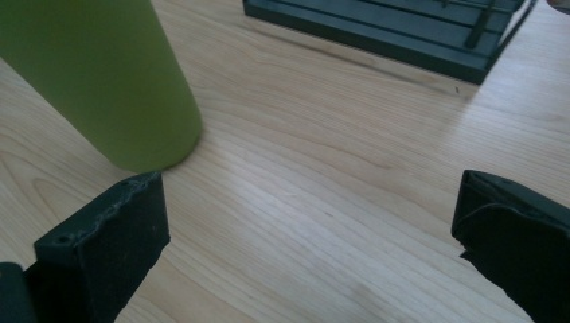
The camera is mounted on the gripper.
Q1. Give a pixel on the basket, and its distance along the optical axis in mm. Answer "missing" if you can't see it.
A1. (395,31), 240 mm

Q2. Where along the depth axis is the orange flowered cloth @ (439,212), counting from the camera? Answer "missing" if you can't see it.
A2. missing

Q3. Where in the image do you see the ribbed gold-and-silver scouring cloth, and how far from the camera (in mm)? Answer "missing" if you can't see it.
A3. missing

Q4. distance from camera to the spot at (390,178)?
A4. 184 mm.

